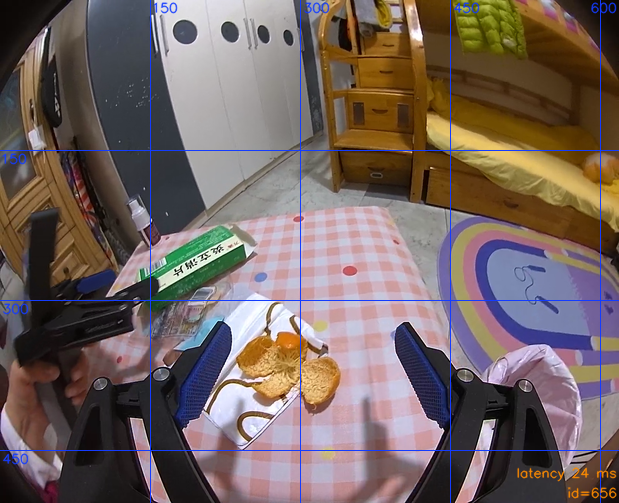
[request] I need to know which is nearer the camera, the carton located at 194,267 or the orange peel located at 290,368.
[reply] The orange peel.
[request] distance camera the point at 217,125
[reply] 112.6 cm.
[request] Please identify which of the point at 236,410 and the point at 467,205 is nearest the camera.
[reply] The point at 236,410.
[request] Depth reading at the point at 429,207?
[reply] 109.5 cm.
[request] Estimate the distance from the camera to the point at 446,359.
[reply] 7.9 cm.
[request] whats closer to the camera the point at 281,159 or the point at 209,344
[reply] The point at 209,344.
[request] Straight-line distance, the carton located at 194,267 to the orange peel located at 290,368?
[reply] 15.4 cm.
